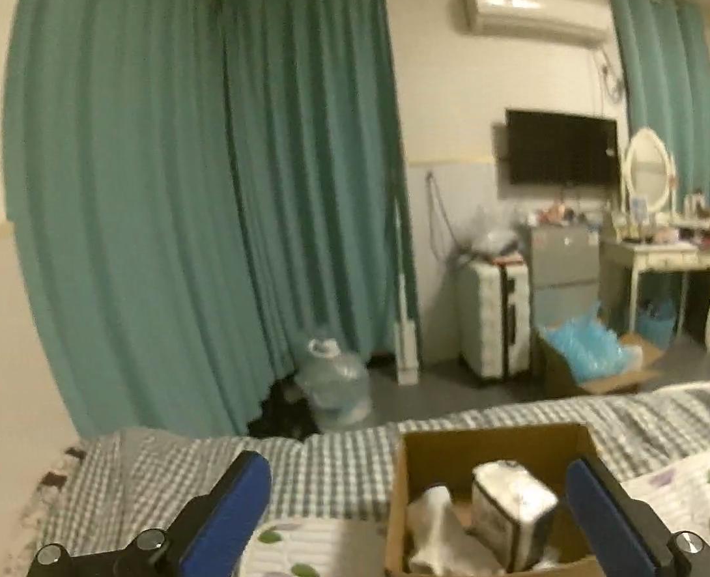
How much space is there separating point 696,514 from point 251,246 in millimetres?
2175

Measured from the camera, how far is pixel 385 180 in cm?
219.5

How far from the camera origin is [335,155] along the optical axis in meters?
2.122

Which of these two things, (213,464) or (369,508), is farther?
(213,464)

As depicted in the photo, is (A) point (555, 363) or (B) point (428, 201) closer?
(A) point (555, 363)

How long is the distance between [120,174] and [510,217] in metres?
1.818

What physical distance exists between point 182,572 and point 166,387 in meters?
1.308

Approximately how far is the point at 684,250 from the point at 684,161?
2.393 feet

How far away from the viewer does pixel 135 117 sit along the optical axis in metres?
1.127

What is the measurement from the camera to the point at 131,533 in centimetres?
39.7

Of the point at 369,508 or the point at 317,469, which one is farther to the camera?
the point at 317,469

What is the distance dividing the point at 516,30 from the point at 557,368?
1.890 metres

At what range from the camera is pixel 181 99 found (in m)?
1.475

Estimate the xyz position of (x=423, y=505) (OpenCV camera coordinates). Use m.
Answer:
(0.067, 0.223, 0.369)

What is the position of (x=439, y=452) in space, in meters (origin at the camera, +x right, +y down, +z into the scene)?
(0.095, 0.189, 0.431)

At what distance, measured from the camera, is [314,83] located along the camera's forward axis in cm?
206.0

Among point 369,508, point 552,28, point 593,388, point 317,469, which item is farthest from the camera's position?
point 552,28

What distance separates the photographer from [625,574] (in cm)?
5.6

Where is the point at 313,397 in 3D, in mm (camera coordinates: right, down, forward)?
(-183, 458, 1668)

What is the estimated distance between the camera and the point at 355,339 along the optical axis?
235.6cm

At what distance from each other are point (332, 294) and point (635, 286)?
1685 millimetres

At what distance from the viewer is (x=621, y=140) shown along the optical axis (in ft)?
6.385

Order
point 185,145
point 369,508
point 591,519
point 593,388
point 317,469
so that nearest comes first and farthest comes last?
1. point 591,519
2. point 369,508
3. point 317,469
4. point 593,388
5. point 185,145
